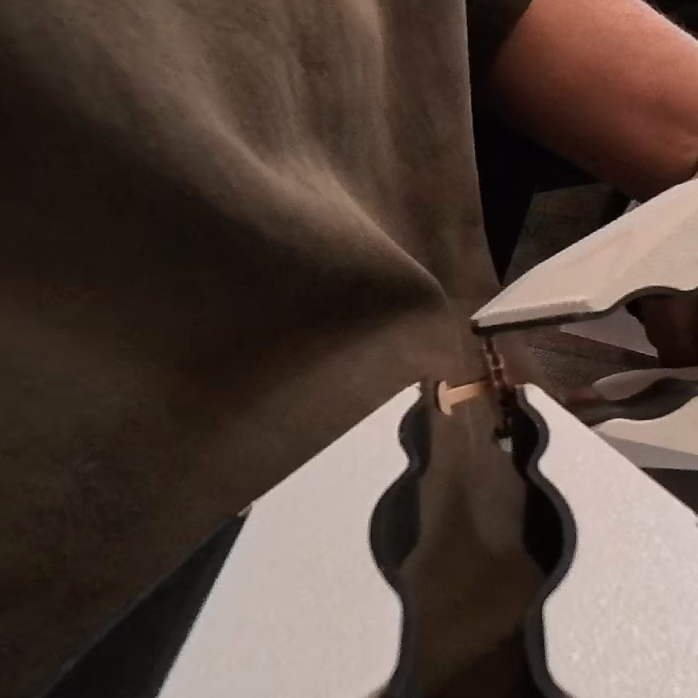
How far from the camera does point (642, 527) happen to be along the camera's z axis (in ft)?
0.28

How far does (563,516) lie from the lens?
8.9cm

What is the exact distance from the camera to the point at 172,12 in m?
0.17

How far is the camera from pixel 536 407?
0.12 m

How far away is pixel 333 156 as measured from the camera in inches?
8.73
